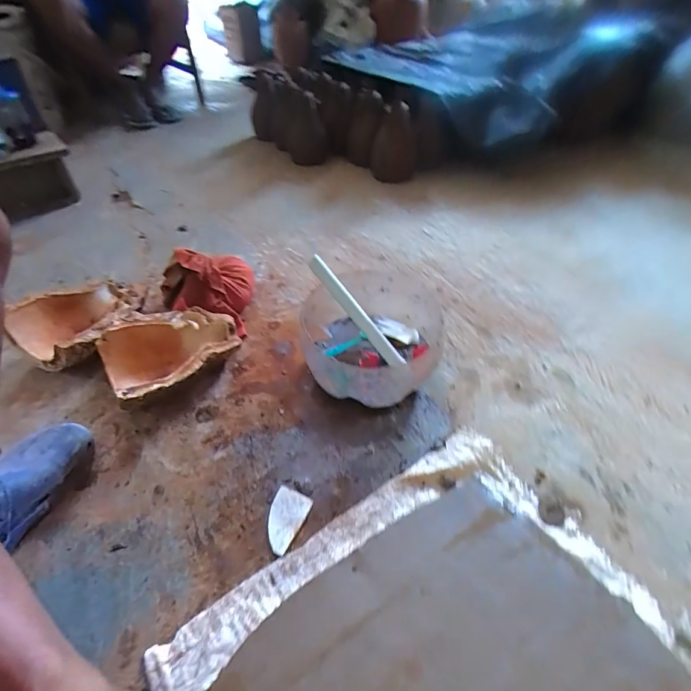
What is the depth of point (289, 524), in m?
0.55
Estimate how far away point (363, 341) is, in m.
0.61
